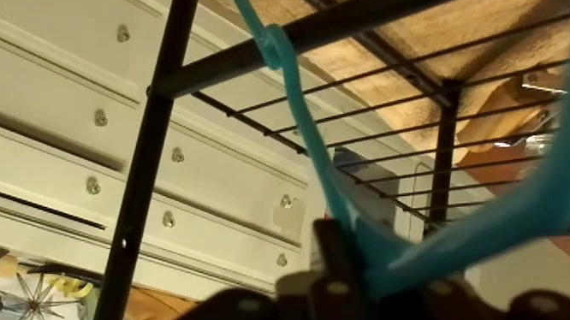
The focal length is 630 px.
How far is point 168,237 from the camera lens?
1.694m

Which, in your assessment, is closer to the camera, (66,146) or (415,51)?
(415,51)

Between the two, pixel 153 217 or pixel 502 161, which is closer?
pixel 502 161

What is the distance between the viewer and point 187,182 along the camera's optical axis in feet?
5.785

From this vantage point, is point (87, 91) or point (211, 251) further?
point (211, 251)

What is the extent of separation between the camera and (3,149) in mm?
1410

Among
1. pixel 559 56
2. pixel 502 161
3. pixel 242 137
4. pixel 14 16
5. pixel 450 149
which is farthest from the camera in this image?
pixel 242 137

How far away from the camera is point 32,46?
5.067 feet

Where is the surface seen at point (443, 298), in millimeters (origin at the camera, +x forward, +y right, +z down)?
(124, 31, 27)

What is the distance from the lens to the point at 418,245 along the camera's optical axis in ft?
0.423

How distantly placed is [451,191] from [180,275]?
1262mm

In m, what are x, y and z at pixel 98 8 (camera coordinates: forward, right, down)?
(1.701, -0.509, -0.415)

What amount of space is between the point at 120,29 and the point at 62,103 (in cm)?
29.1

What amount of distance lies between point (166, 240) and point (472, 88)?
49.64 inches

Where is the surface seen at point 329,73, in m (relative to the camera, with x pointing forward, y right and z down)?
(0.592, 0.041, -0.080)

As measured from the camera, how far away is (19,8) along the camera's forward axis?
1538 millimetres

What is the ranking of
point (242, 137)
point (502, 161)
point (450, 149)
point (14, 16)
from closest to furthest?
point (450, 149), point (502, 161), point (14, 16), point (242, 137)

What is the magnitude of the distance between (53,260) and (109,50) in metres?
0.587

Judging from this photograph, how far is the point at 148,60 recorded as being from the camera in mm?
1784

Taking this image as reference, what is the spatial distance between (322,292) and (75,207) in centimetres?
148.7

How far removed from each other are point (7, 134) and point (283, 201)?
909 millimetres

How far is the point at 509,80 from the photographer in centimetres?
54.2

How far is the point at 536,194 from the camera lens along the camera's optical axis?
0.332 ft
